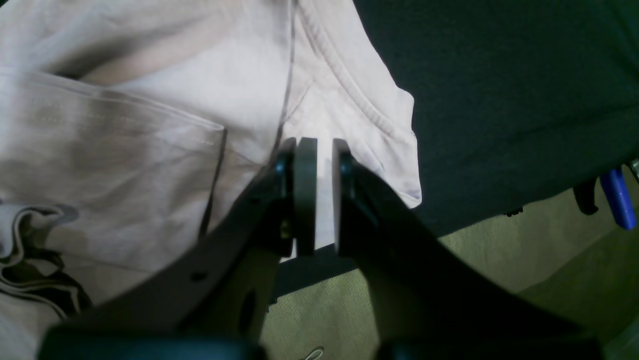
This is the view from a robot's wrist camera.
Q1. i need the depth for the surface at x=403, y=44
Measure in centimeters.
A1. 16.5cm

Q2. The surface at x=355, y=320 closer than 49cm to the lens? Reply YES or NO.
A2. NO

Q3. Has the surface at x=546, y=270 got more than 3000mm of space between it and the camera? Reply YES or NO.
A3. NO

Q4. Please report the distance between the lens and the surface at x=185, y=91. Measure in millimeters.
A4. 145mm

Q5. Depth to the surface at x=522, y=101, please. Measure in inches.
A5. 7.4in

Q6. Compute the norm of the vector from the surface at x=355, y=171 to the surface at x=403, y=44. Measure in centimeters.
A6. 11.3cm

